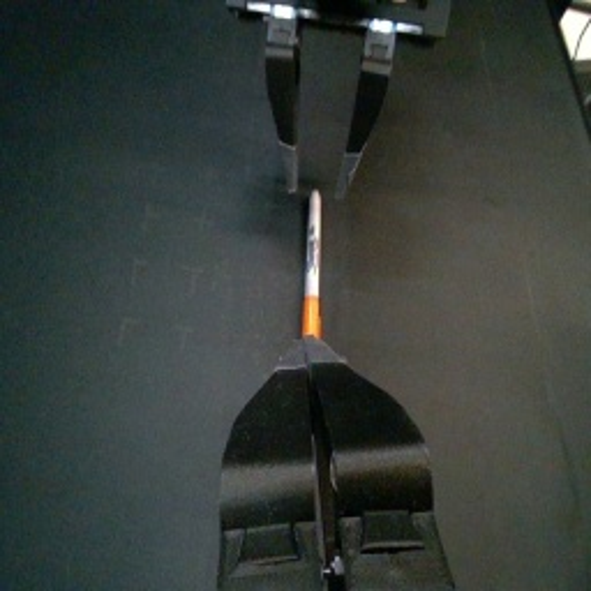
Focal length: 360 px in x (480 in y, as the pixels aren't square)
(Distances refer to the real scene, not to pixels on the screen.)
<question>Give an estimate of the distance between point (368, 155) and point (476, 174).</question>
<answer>11.4 cm</answer>
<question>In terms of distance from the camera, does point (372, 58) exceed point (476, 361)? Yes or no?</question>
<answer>no</answer>
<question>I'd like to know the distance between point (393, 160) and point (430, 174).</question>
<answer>3.9 cm</answer>
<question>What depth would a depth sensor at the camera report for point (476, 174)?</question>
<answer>37.3 cm</answer>
